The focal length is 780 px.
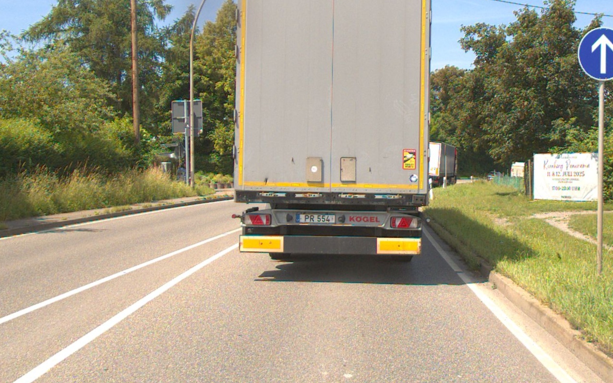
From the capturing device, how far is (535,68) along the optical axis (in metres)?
33.1

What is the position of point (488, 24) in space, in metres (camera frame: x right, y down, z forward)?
(10.02, -8.75, 42.22)

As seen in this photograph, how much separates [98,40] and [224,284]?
28464 mm

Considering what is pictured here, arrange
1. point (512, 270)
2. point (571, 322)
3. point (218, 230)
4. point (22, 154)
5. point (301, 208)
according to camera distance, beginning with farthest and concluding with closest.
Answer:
point (22, 154) > point (218, 230) > point (301, 208) > point (512, 270) > point (571, 322)

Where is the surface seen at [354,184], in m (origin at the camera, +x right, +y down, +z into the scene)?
(0.61, -0.08, 10.02)

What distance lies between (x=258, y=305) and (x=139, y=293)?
1.65 m

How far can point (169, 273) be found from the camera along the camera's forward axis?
11113mm

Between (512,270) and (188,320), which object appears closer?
(188,320)

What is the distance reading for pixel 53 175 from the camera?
24.3m

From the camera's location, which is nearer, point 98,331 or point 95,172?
point 98,331

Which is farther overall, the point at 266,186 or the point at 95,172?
the point at 95,172

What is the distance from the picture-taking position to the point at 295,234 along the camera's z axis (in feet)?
36.5

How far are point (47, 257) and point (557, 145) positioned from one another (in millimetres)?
26060

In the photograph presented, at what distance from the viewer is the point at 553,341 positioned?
688 cm

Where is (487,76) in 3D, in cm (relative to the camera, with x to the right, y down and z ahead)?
(988, -599, 4201)

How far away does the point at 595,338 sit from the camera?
624 cm

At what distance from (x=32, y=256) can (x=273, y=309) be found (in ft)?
19.6

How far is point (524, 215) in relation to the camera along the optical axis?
25581mm

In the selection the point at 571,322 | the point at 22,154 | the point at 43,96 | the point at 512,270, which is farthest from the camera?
the point at 43,96

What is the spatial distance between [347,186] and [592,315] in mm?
4031

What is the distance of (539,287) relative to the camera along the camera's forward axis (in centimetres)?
840

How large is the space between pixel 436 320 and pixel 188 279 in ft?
12.9

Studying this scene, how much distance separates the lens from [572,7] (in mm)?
34176
